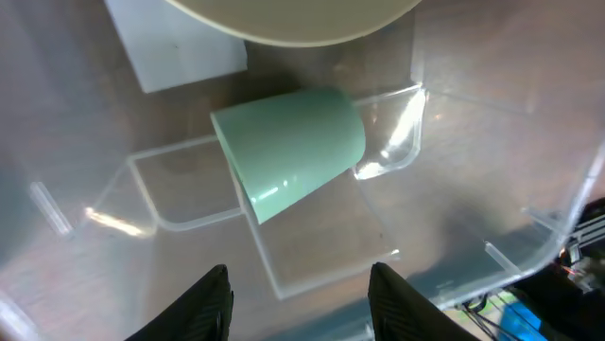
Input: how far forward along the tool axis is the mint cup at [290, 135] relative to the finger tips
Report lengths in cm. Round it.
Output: Approximately 11 centimeters.
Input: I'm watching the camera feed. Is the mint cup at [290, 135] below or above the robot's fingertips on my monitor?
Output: Above.
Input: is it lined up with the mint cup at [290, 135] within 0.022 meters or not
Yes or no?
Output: Yes.
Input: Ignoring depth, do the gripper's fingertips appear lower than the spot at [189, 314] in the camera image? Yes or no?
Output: No.
